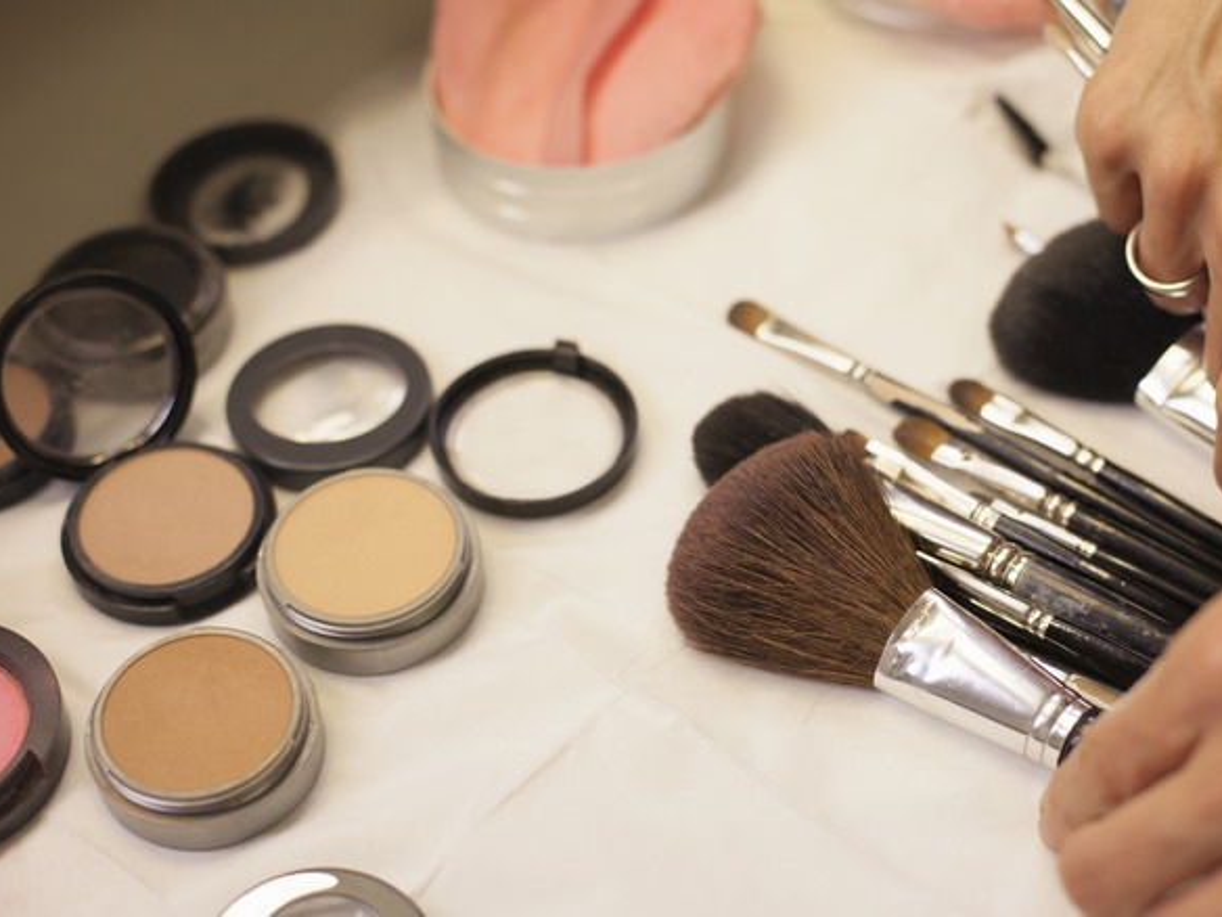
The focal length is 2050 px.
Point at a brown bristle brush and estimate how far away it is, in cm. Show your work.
Position in the image: (850, 599)
Endpoints: (699, 503), (1076, 737)
Span in the image = √((1076 − 699)² + (737 − 503)²) = 444 px
Actual span ≈ 9.4 cm
Distance from the camera = focal length × actual span ÷ span in the image = 2050 × 9.4 ÷ 444 = 43.4 cm
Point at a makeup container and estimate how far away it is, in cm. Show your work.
Position in the image: (582, 183)
Endpoints: (448, 189), (716, 172)
Span in the image = √((716 − 448)² + (189 − 172)²) = 269 px
Actual span ≈ 7.0 cm
Distance from the camera = focal length × actual span ÷ span in the image = 2050 × 7.0 ÷ 269 = 53.3 cm
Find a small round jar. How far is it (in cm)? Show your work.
Position in the image: (206, 740)
Endpoints: (93, 775), (314, 704)
Span in the image = √((314 − 93)² + (775 − 704)²) = 232 px
Actual span ≈ 4.8 cm
Distance from the camera = focal length × actual span ÷ span in the image = 2050 × 4.8 ÷ 232 = 42.4 cm
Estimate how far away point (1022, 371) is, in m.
0.498
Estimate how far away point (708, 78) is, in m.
0.544
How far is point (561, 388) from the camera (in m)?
0.508
